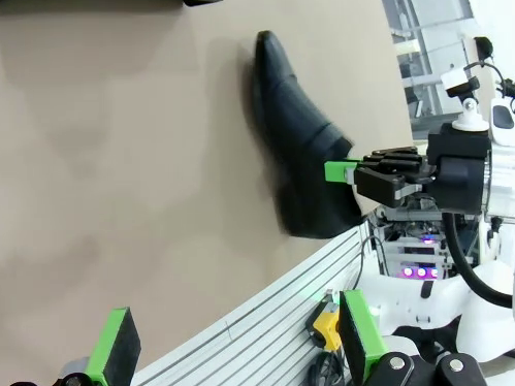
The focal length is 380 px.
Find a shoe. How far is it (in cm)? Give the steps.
Position in the image: (317, 207)
Endpoints: (280, 45), (331, 236)
Apparent span = √((331 - 280)² + (236 - 45)²) = 198 px
Real span ≈ 25.3 cm
Depth = focal length × real span / apparent span = 380 × 25.3 / 198 = 48.6 cm
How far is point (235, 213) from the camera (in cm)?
44.7
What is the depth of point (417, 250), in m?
2.55
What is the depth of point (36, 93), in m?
0.29
